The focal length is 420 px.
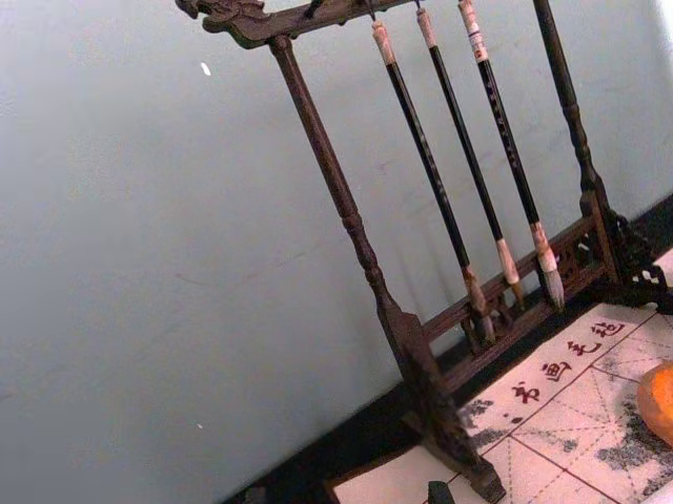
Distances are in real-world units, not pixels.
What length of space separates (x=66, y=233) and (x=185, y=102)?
14.0cm

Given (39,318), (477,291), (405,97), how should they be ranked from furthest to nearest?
1. (39,318)
2. (477,291)
3. (405,97)

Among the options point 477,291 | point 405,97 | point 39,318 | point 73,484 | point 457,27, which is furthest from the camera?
point 457,27

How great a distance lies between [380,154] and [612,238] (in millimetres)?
220

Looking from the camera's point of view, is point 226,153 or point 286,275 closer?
point 226,153

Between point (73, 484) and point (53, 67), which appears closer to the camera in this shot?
point (53, 67)

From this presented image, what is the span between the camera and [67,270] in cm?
32.7

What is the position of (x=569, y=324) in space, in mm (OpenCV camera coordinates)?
(210, 72, 374)

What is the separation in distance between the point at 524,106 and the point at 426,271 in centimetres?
21.4

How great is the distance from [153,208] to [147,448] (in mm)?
217

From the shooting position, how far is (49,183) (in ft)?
1.029

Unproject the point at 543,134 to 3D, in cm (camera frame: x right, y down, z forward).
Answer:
(23.5, -12.7, 47.2)

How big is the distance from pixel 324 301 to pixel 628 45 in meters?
0.477

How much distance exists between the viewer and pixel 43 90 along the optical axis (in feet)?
0.993

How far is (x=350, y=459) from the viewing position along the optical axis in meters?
0.349

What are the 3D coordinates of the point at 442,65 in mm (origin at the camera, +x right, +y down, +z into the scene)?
(72, -126, 287)

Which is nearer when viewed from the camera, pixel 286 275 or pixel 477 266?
pixel 286 275

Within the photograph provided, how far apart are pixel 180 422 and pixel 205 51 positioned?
0.325 m

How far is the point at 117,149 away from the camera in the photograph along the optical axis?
0.326 meters

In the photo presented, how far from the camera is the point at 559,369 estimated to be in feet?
1.107

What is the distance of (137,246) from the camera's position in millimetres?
343

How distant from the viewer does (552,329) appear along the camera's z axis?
1.237 feet

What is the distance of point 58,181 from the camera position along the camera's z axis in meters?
0.316
